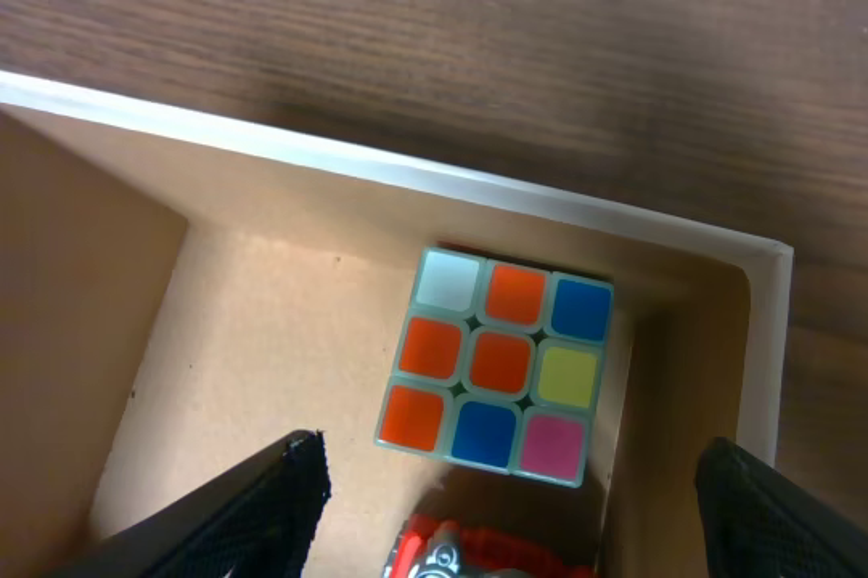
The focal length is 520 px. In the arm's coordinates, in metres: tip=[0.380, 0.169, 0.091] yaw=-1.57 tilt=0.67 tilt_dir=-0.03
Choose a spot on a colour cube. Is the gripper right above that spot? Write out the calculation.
Colour cube: at (499, 362)
Where the gripper would land: (501, 459)
Gap right in the picture ≈ -0.001 m
Gap up in the picture ≈ 0.025 m
Picture right, in the arm's axes = (cos(yaw), sin(yaw)) = (cos(-1.57), sin(-1.57)) = (0.001, -1.000)
Picture up, in the arm's axes = (-sin(yaw), cos(yaw)) = (1.000, 0.001)
Move = gap right * picture right + gap up * picture up = -0.001 * (0.001, -1.000) + 0.025 * (1.000, 0.001) = (0.025, 0.001) m
Target = tip + move = (0.380, 0.169) + (0.025, 0.001) = (0.405, 0.170) m
Distance to move = sqrt(0.025^2 + 0.001^2) = 0.025 m
Lined up (within 0.02 m)? 0.025 >= 0.02, so no
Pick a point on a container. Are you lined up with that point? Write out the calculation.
Container: at (212, 238)
Where the gripper would land: (501, 459)
Gap right in the picture ≈ -0.111 m
Gap up in the picture ≈ 0.076 m
Picture right, in the arm's axes = (cos(yaw), sin(yaw)) = (cos(-1.57), sin(-1.57)) = (0.001, -1.000)
Picture up, in the arm's axes = (-sin(yaw), cos(yaw)) = (1.000, 0.001)
Move = gap right * picture right + gap up * picture up = -0.111 * (0.001, -1.000) + 0.076 * (1.000, 0.001) = (0.076, 0.111) m
Target = tip + move = (0.380, 0.169) + (0.076, 0.111) = (0.456, 0.280) m
Distance to move = sqrt(0.076^2 + 0.111^2) = 0.135 m
Lined up (within 0.02 m)? 0.135 >= 0.02, so no
